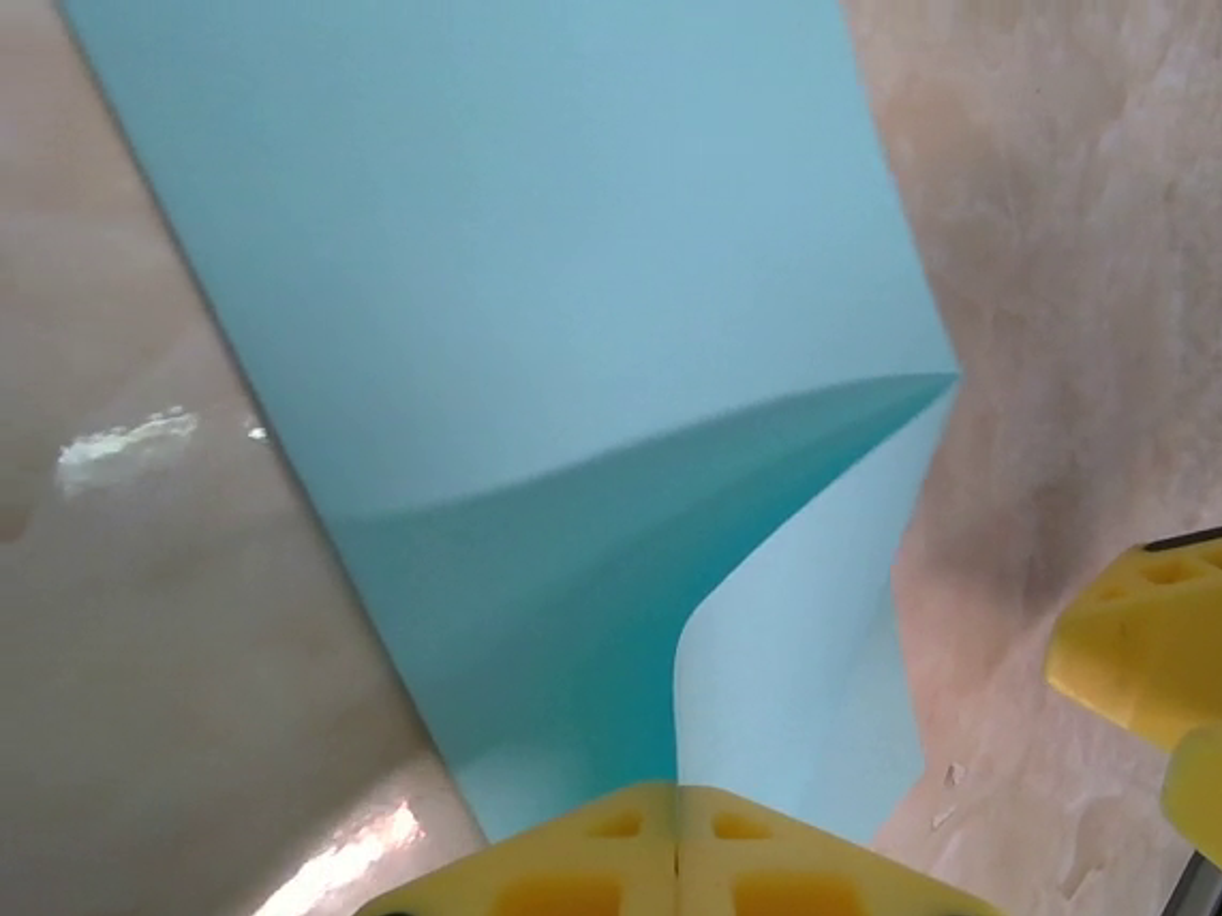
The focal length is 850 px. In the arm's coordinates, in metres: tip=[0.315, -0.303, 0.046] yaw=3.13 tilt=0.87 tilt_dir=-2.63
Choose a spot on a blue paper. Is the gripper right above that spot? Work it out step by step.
Blue paper: at (559, 272)
Going straight down, the gripper lands at: (520, 760)
Gap right in the image ≈ 0.005 m
Gap up in the image ≈ 0.066 m
Image right, in the arm's axes = (cos(yaw), sin(yaw)) = (cos(3.13), sin(3.13)) = (-1.000, 0.012)
Image up, in the arm's axes = (-sin(yaw), cos(yaw)) = (-0.012, -1.000)
Move = gap right × image right + gap up × image up = 0.005 × (-1.000, 0.012) + 0.066 × (-0.012, -1.000) = (-0.006, -0.066) m
Target = tip + move = (0.315, -0.303) + (-0.006, -0.066) = (0.309, -0.369) m
Length of the move = √((-0.006)² + (-0.066)²) = 0.066 m
Lined up (within 0.02 m)? 0.066 ≥ 0.02, so no
